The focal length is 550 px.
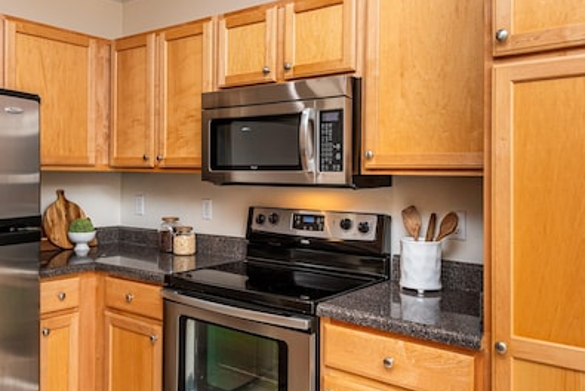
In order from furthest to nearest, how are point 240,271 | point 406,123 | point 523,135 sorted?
1. point 240,271
2. point 406,123
3. point 523,135

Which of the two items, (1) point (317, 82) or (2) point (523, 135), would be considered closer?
(2) point (523, 135)

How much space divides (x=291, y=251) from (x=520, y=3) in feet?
4.75

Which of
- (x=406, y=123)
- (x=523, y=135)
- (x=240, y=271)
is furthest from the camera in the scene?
(x=240, y=271)

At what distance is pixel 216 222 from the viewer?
2.96 meters

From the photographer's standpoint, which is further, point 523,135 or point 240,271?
point 240,271

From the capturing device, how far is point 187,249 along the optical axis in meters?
2.87

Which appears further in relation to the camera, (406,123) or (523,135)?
(406,123)

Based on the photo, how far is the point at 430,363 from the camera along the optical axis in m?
1.70

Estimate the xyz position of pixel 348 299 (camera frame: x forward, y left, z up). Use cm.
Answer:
(196, -19, -36)

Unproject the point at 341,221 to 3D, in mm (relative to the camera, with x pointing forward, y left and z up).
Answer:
(2470, -209, -113)

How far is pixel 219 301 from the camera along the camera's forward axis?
6.91 ft

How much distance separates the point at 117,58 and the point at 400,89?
5.37 ft

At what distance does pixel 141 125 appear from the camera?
281 cm

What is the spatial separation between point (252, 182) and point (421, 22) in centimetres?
90

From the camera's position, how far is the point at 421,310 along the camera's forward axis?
1877 millimetres

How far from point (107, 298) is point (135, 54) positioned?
127 centimetres

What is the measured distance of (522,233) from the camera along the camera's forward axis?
1541 mm

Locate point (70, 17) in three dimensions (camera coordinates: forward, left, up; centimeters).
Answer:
(303, 129, 104)

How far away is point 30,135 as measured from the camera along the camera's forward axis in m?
2.09

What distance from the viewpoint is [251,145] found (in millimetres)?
2357

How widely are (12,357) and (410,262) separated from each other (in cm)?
156

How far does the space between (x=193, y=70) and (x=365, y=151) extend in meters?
0.99
